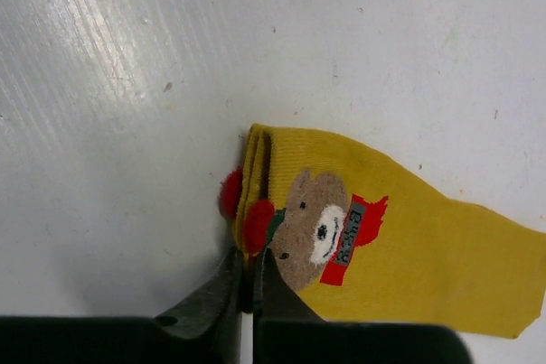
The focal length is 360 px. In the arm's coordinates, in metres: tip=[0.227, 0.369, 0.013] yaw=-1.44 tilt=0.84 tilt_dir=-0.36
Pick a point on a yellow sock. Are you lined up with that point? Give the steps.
Yellow sock: at (371, 246)
Where the gripper would land if it went straight down: (246, 253)
Error right in the picture ≈ 0.062 m
Error up in the picture ≈ -0.001 m
Picture right, in the arm's axes = (cos(yaw), sin(yaw)) = (cos(-1.44), sin(-1.44)) = (0.130, -0.991)
Picture up, in the arm's axes = (-sin(yaw), cos(yaw)) = (0.991, 0.130)
Move = error right × picture right + error up × picture up = 0.062 × (0.130, -0.991) + (-0.001) × (0.991, 0.130) = (0.007, -0.062) m
Goal = tip + move = (0.227, 0.369) + (0.007, -0.062) = (0.234, 0.307) m
Length of the move = √(0.007² + (-0.062)²) = 0.062 m
Lined up (within 0.02 m)? 0.062 ≥ 0.02, so no
